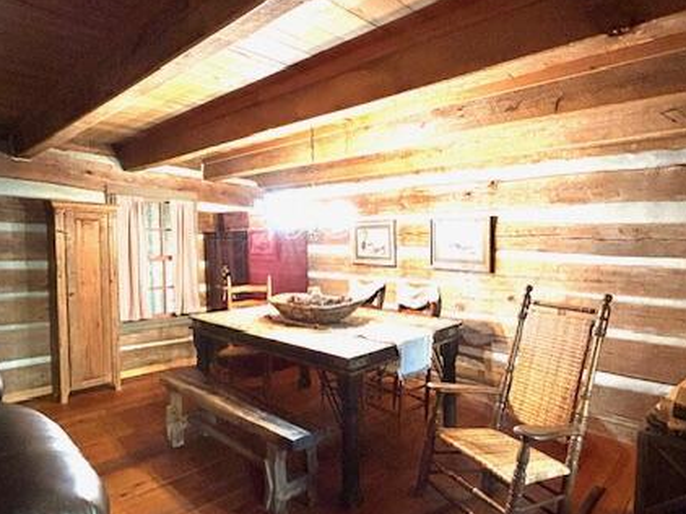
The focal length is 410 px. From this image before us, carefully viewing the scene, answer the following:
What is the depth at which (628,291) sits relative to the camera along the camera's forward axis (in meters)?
2.72

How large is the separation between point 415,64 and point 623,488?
2.67 meters

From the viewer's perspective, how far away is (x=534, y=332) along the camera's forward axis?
7.87ft

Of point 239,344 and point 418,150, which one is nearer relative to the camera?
point 239,344

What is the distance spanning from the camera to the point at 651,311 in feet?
8.56

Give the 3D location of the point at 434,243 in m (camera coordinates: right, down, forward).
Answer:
(0.95, -0.13, 3.97)

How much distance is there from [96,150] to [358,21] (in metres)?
3.55

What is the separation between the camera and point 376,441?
3.02 metres

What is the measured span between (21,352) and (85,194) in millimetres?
1524

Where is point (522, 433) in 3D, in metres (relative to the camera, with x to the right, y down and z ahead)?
(0.80, 0.78, 1.68)

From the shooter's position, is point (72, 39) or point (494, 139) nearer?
point (72, 39)

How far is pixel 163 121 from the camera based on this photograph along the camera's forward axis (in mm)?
3577

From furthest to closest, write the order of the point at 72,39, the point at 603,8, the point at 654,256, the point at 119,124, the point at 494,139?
the point at 119,124, the point at 494,139, the point at 654,256, the point at 72,39, the point at 603,8

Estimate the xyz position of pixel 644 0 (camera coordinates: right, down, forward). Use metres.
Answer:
(0.91, -0.77, 1.12)

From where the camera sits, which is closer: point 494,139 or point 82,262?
point 494,139

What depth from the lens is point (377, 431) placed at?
318 centimetres

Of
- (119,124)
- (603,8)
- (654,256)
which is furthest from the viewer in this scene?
(119,124)

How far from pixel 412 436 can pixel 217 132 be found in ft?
8.69

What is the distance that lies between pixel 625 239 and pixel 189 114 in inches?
133

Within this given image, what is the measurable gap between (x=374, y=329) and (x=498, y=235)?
1.49 metres

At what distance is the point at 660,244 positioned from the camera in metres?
2.56

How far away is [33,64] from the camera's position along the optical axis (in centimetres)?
250

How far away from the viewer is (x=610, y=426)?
2.81 m
